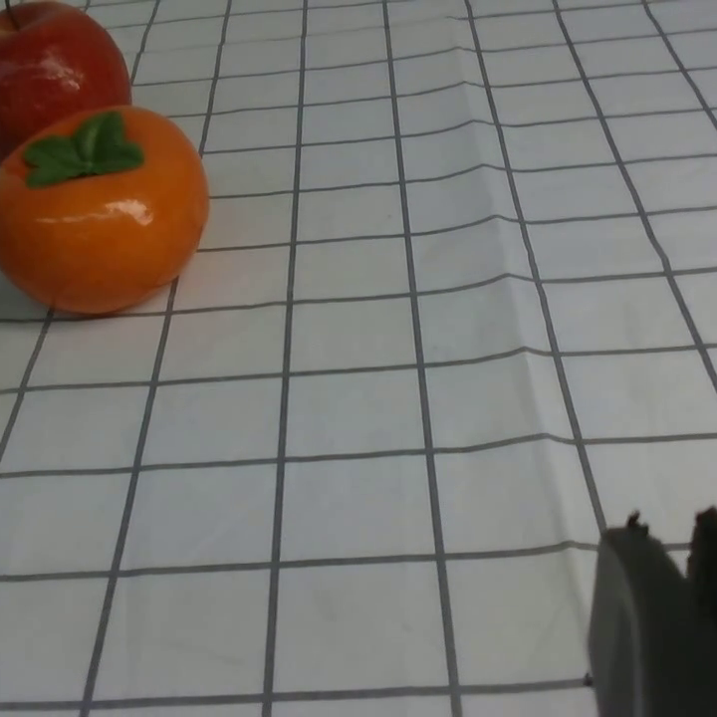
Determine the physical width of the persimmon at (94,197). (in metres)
Around 0.084 metres.

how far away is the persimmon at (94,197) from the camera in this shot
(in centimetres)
Around 31.4 centimetres.

